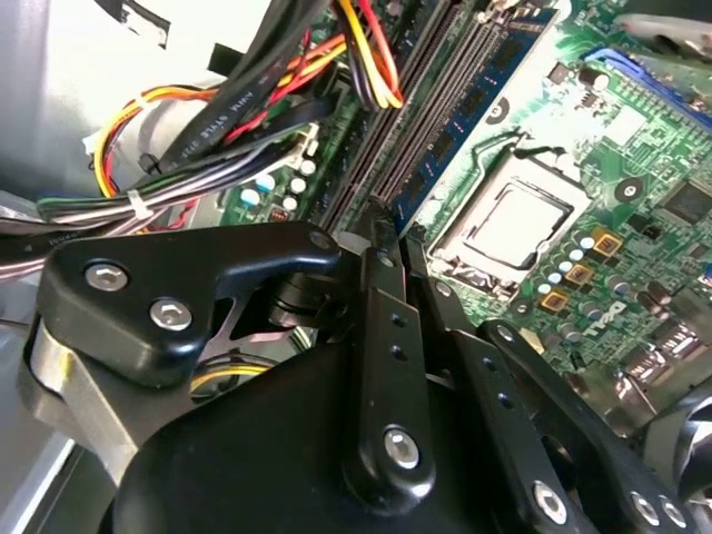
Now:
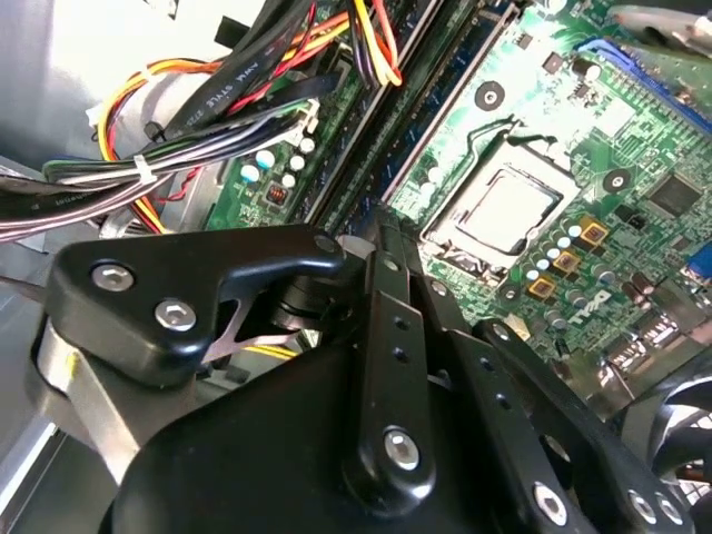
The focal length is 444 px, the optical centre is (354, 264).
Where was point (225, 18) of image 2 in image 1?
[218, 45]
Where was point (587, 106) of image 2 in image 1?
[596, 115]
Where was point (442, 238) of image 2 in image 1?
[449, 255]
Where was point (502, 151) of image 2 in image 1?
[509, 165]
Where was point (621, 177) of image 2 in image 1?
[633, 186]
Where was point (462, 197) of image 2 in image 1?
[469, 213]
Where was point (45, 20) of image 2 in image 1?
[38, 50]
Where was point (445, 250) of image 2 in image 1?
[453, 267]
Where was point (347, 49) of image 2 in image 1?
[345, 69]
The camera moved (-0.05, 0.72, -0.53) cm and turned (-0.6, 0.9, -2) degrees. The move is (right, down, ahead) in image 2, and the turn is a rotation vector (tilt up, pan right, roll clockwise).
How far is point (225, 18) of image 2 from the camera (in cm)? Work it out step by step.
In image 1: (218, 45)
Lens distortion: small
Without the rotation = (218, 45) rotated by (0.6, -0.9, 2) degrees = (217, 33)
Parallax in y = 33 − 18 = 15 px
Pixels from centre = 33 − 264 = -231 px
Depth = (focal length × move down − pixels from centre × move ahead) ÷ parallax = (444 × 0.72 − (-231) × (-0.53)) ÷ 15 = (319.68 − 122.43) ÷ 15 = 197.25 ÷ 15 = 13.2 cm
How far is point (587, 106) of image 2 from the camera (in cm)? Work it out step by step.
In image 1: (596, 115)
Lens distortion: small
Without the rotation = (596, 115) rotated by (0.6, -0.9, 2) degrees = (593, 119)
Parallax in y = 119 − 106 = 13 px
Pixels from centre = 119 − 264 = -145 px
Depth = (focal length × move down − pixels from centre × move ahead) ÷ parallax = (444 × 0.72 − (-145) × (-0.53)) ÷ 13 = (319.68 − 76.85) ÷ 13 = 242.83 ÷ 13 = 18.7 cm
